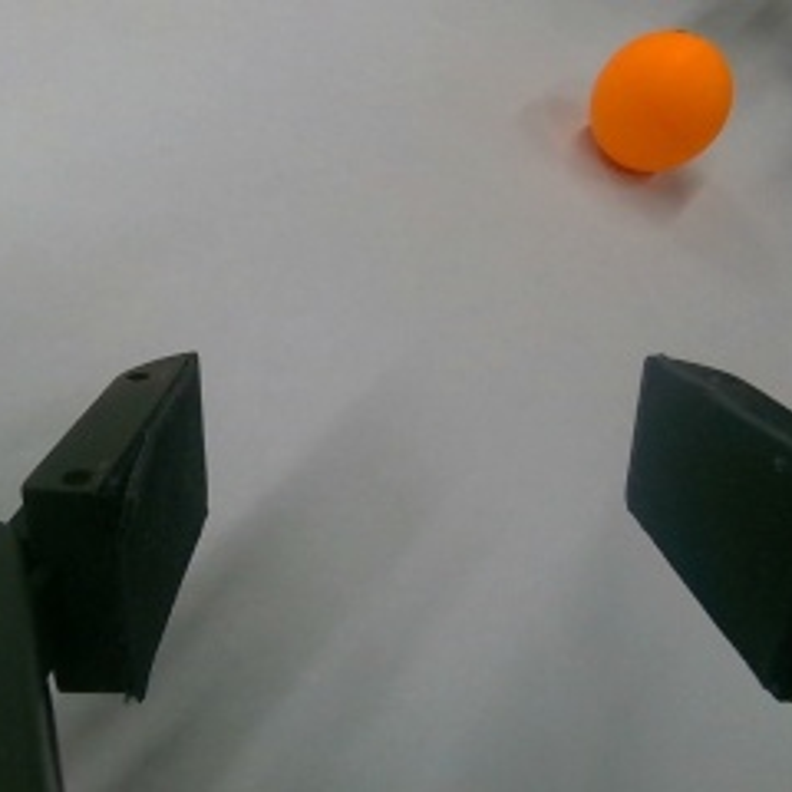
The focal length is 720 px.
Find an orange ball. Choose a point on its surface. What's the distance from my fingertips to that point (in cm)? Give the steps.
Where the fingertips would meet: at (410, 409), depth: about 11.2 cm
Orange ball: at (664, 84), depth: about 20.0 cm
Ahead = object depth - fingertip depth = 20.0 - 11.2 = 8.8 cm
Right of the fingertips: about 7.9 cm
Down from the fingertips: about -9.0 cm
Total distance = sqrt(ahead^2 + right^2 + down^2) = sqrt(8.8^2 + 7.9^2 + (-9.0)^2) = 14.9 cm
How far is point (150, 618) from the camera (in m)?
0.08
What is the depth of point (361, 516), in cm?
14.4
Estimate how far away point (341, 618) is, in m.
0.13
